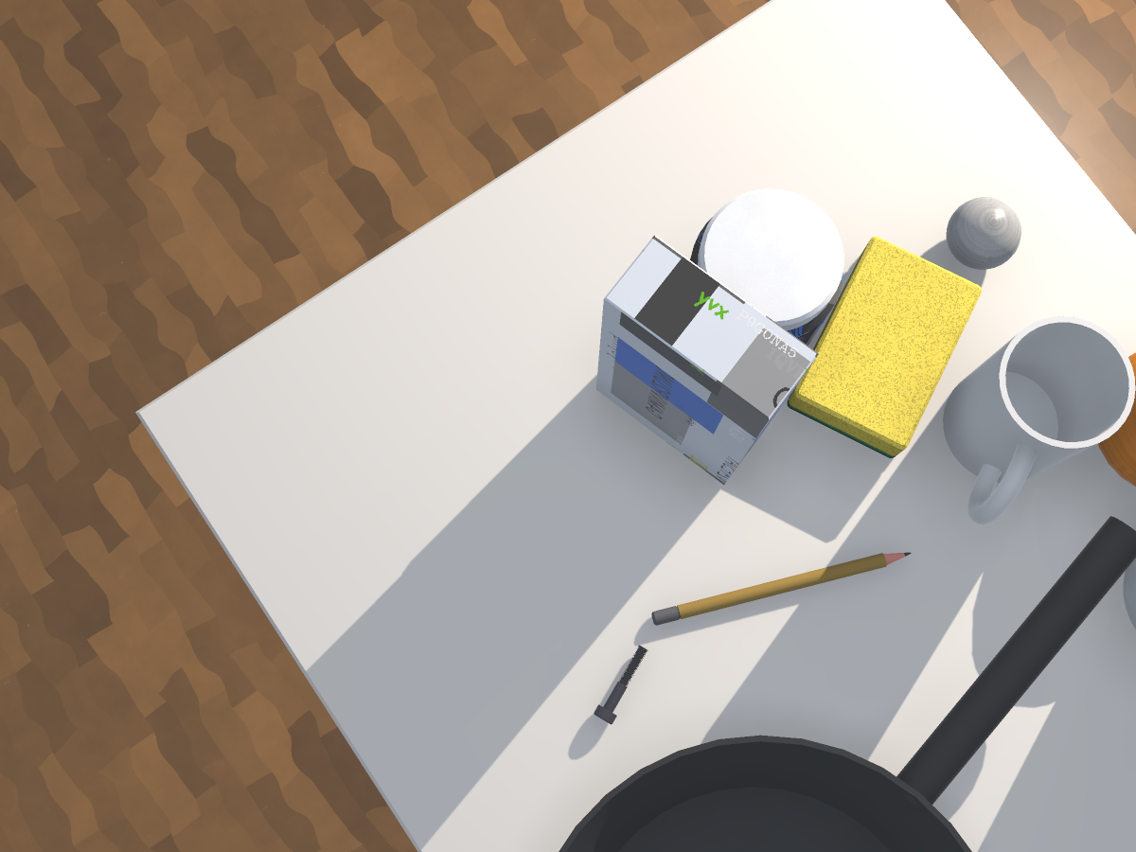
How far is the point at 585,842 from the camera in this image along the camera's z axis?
68.7cm

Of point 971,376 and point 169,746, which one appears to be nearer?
point 971,376

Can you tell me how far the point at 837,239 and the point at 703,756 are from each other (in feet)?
0.86

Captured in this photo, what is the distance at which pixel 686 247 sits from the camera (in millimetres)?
786

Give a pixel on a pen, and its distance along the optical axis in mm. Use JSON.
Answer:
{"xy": [774, 587], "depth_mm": 740}

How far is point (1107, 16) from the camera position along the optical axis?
1.78 m

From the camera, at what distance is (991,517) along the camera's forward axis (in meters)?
0.69

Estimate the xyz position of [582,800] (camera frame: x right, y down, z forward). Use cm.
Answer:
(0.8, 19.5, 72.5)

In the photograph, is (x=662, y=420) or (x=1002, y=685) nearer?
(x=1002, y=685)

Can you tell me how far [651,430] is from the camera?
0.76m

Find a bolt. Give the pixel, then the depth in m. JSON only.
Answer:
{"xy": [619, 688], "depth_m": 0.728}

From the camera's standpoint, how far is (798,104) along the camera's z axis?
80.3 cm

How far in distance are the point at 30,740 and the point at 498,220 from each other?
110.3 cm

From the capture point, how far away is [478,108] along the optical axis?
1.75 meters

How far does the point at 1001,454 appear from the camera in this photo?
2.320 ft

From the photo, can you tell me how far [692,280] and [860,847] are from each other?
0.32 m

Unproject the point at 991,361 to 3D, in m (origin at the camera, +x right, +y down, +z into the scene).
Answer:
(0.211, -0.032, 0.692)

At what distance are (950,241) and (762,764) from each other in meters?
0.30

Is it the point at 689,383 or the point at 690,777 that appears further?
the point at 690,777
